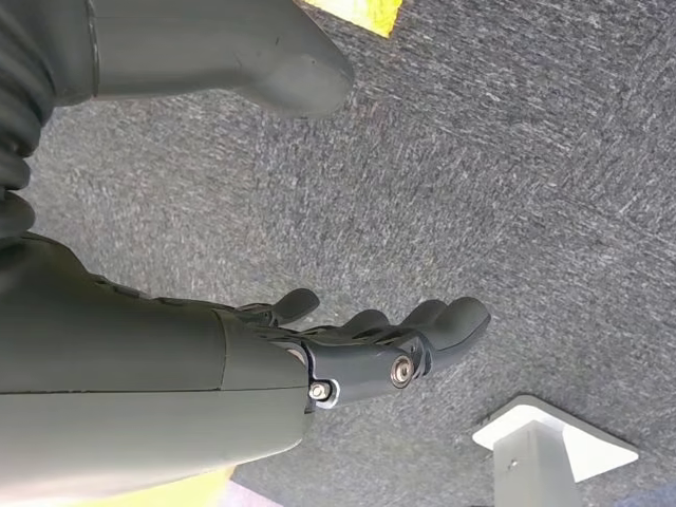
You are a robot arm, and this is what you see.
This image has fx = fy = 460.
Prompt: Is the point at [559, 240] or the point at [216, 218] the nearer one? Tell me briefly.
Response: The point at [559, 240], by the look of it.

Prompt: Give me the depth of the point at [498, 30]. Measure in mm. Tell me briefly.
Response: Roughly 535 millimeters from the viewpoint.

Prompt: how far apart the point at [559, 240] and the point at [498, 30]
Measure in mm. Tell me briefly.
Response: roughly 330 millimeters

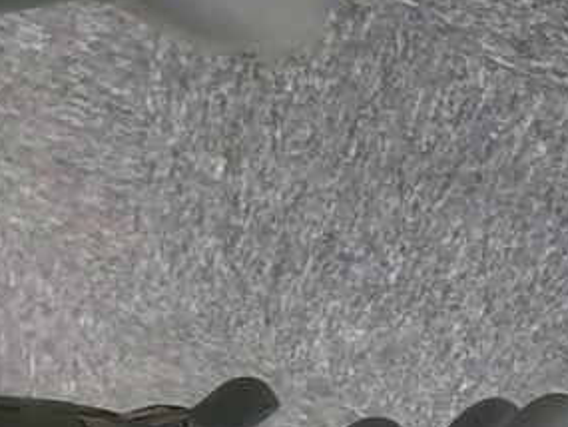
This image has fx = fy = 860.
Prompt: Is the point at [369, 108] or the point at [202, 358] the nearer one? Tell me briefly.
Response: The point at [369, 108], by the look of it.

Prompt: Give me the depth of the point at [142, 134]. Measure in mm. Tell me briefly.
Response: Roughly 834 millimeters from the viewpoint.

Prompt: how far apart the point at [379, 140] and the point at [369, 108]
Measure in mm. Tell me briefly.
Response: roughly 31 millimeters

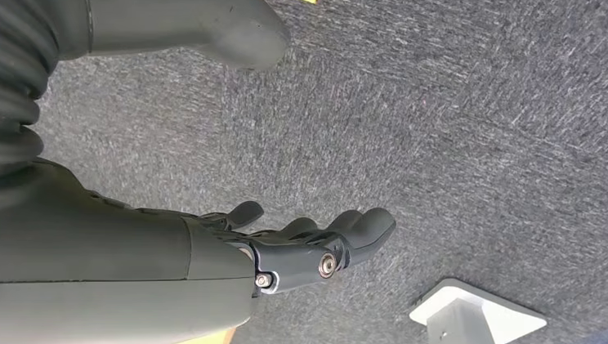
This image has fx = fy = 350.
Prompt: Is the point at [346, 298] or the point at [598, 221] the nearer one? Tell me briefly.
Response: The point at [598, 221], by the look of it.

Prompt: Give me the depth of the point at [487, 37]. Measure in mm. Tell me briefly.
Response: Roughly 555 millimeters from the viewpoint.

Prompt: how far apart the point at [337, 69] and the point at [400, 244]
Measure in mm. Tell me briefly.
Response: roughly 510 millimeters

